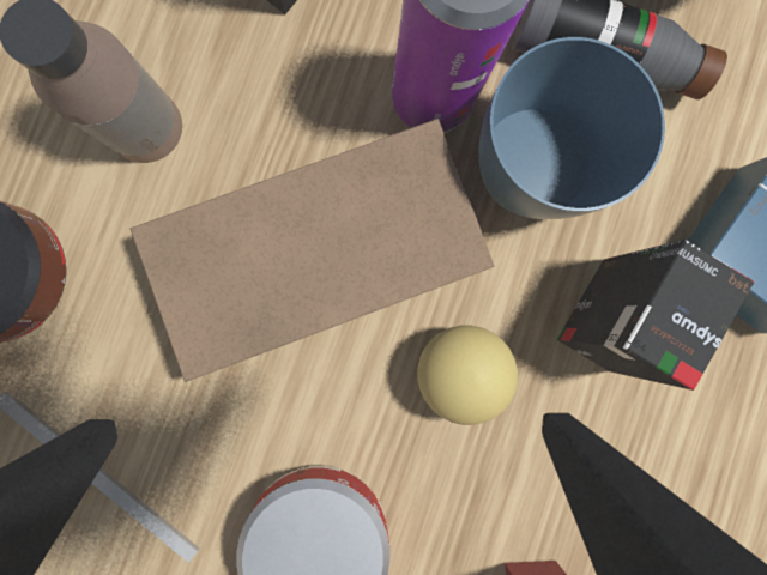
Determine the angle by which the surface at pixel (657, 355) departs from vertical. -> 90°
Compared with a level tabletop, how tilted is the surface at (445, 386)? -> 36°
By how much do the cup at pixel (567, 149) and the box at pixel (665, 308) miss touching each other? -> 1.2 inches
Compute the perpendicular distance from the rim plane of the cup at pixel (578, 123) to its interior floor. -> 2.7 inches
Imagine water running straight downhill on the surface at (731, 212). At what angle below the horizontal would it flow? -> 89°
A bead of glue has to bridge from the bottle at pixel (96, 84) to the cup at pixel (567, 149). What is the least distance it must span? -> 7.0 inches
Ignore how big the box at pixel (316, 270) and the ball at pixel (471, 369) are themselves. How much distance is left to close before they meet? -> 1.0 inches
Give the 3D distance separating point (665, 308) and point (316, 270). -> 7.0 inches
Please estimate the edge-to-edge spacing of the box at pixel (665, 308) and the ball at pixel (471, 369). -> 1.5 inches
